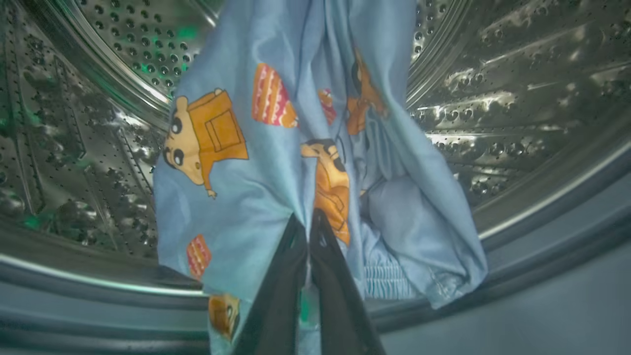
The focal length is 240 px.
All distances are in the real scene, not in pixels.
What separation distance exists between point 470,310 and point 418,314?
0.026m

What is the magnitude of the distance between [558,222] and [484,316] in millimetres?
61

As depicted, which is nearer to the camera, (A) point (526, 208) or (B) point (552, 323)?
(B) point (552, 323)

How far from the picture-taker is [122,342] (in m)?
0.108

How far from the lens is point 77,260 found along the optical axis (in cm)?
11.8

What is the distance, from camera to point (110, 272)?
0.406 ft

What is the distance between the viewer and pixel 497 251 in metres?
0.132

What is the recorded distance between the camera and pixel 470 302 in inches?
4.88

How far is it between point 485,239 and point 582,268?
44 mm

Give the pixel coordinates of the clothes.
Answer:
(275, 147)

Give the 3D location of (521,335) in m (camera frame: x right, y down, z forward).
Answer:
(0.094, 0.075, 0.103)

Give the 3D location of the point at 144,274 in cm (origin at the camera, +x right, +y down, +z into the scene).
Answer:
(-9.6, 5.9, 13.3)

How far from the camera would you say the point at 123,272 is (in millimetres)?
129

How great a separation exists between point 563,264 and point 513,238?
2.5 centimetres

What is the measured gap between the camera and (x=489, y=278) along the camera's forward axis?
0.410ft

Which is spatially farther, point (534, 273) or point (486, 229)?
point (486, 229)

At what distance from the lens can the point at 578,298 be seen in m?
0.096
